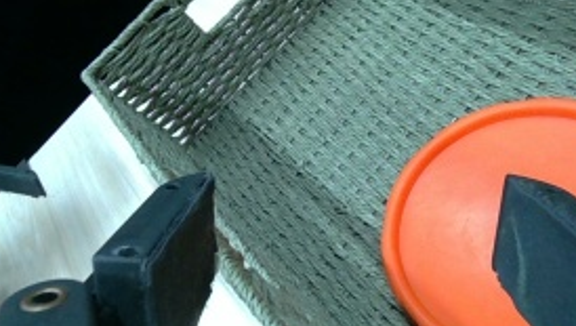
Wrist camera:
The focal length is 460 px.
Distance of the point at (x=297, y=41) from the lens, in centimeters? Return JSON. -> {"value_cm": 41.7}
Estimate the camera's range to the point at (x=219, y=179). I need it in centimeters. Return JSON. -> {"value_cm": 38.3}
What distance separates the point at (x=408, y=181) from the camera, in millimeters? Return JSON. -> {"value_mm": 259}
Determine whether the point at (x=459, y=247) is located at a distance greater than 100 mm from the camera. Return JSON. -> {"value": true}
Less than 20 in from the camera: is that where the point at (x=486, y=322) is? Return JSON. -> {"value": true}
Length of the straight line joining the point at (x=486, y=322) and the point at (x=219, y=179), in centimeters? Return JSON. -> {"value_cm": 23.7}
